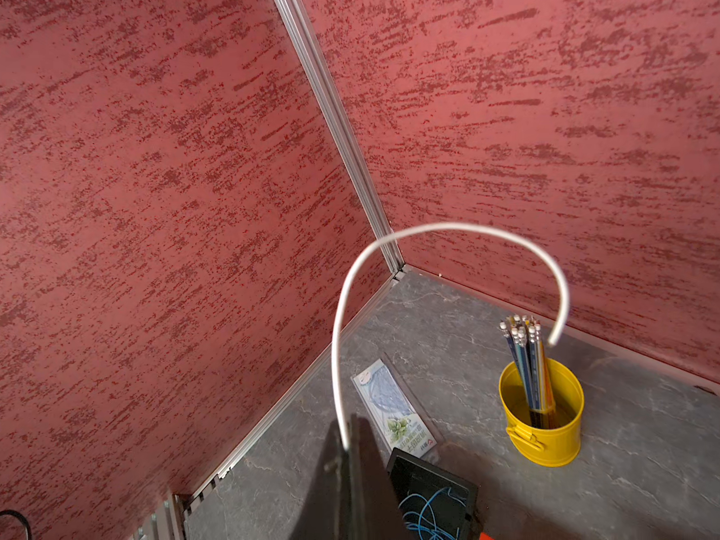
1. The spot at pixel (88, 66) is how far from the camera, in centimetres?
38.6
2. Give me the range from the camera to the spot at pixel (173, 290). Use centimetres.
53.0
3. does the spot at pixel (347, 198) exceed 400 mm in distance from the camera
Yes.
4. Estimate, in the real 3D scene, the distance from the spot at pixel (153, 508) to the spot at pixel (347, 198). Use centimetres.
74.9
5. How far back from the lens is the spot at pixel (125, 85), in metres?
0.415
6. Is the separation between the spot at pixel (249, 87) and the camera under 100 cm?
Yes.
